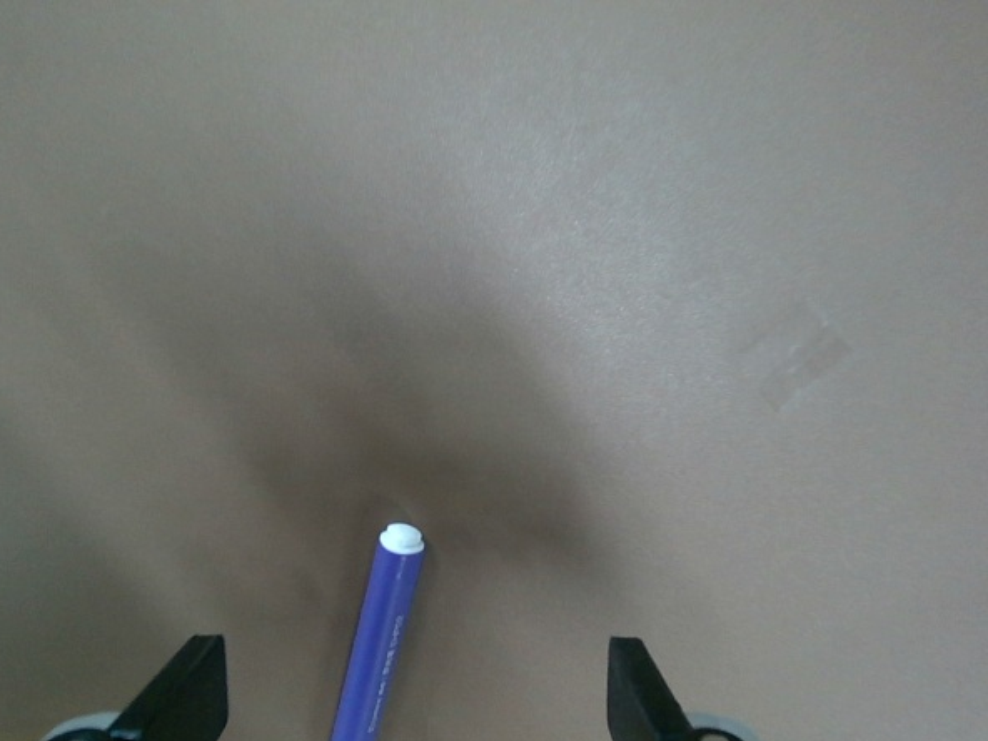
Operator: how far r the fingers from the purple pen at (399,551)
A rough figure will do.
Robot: Close to 2 inches.
